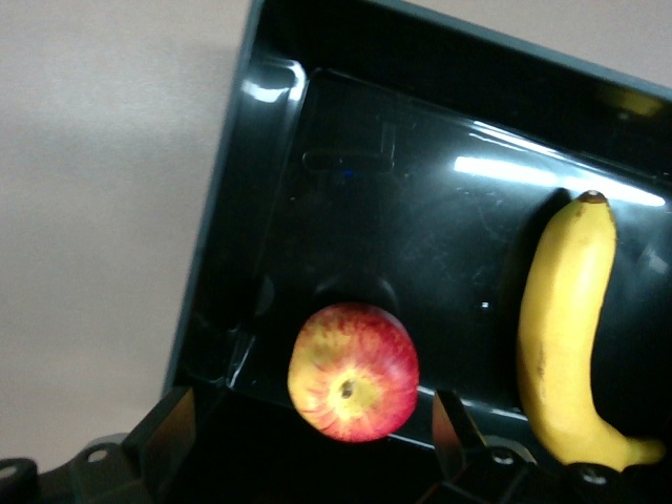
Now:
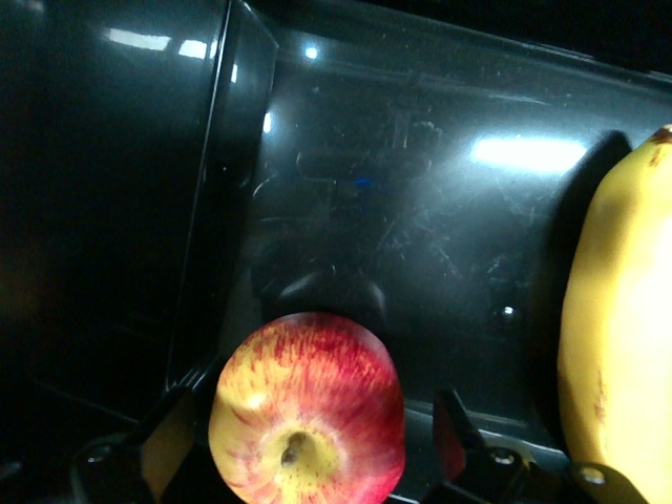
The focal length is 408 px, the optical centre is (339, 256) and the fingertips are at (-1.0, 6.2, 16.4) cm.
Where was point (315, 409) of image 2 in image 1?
[366, 362]
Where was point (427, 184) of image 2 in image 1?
[433, 216]
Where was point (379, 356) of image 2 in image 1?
[403, 331]
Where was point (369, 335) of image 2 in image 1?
[393, 317]
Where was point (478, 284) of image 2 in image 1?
[465, 286]
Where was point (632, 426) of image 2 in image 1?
[559, 380]
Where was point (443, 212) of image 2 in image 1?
[444, 236]
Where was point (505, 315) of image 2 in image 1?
[483, 308]
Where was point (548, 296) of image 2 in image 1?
[511, 296]
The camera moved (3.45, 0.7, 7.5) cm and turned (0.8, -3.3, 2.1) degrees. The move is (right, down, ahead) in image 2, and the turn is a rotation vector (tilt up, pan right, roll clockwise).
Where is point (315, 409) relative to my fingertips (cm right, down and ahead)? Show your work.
Match in image 1: (366, 362)
Lens distortion: small
With the camera's turn undone = (366, 362) rotated by (-0.8, 3.3, -2.1) degrees = (394, 367)
Disparity in x = 394 - 315 = 79 px
Pixels from centre = 394 - 339 = 55 px
Depth = (focal length * move right - pixels from centre * move ahead) / disparity = (408 * 3.45 - 55 * 7.5) / 79 = (1407.6 - 412.5) / 79 = 995.1 / 79 = 12.6 cm
Right of the camera = (x - centre x) * depth / focal length = (315 - 339) * 12.6 / 408 = -0.7 cm
Down from the camera = (y - centre y) * depth / focal length = (409 - 256) * 12.6 / 408 = 4.7 cm
Offset = (right, down, depth) - fingertips = (-0.7, 4.7, 12.6) - (-1.0, 6.2, 16.4) = (0.3, -1.5, -3.8) cm
Between the fingers? maybe
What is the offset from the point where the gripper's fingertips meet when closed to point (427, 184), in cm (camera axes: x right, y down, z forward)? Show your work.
Match in image 1: (433, 216)
Lens distortion: small
With the camera's turn undone = (433, 216) rotated by (-0.8, 3.3, -2.1) degrees = (457, 217)
Disparity in y = 217 - 184 = 33 px
Pixels from centre = 217 - 256 = -39 px
Depth = (focal length * move down - pixels from centre * move ahead) / disparity = (408 * 0.7 - (-39) * 7.5) / 33 = (285.6 - (-292.5)) / 33 = 578.1 / 33 = 17.5 cm
Right of the camera = (x - centre x) * depth / focal length = (427 - 339) * 17.5 / 408 = 3.8 cm
Down from the camera = (y - centre y) * depth / focal length = (184 - 256) * 17.5 / 408 = -3.1 cm
Offset = (right, down, depth) - fingertips = (3.8, -3.1, 17.5) - (-1.0, 6.2, 16.4) = (4.8, -9.3, 1.1) cm
Between the fingers? no
